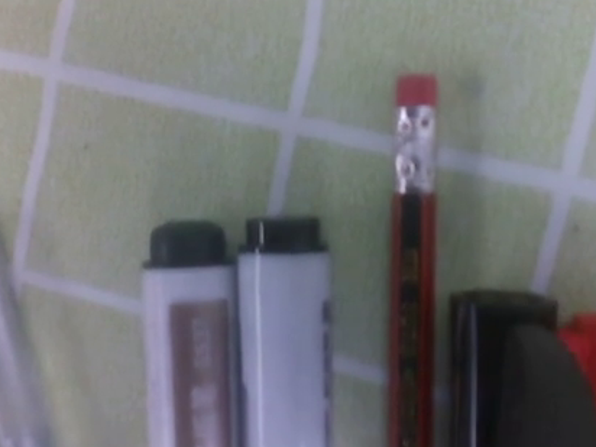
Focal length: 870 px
Q1. need distance the red-and-brown pencil at [411, 330] to the spot at [128, 207]
A1. 2.4 inches

Q2. What's the distance from my viewpoint to the spot at [152, 18]?
A2. 6.7 inches

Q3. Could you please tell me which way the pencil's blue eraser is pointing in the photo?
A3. The pencil's eraser is actually red, and it points towards the top of the photo.

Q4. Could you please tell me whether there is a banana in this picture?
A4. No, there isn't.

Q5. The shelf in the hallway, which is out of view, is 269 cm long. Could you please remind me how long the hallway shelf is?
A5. The hallway shelf is 269 cm long.

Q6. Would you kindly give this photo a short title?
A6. Markers and a pencil on checked cloth

Q7. Tell me the distance from the viewpoint to the red-and-brown pencil at [411, 330].
A7. 6.0 inches

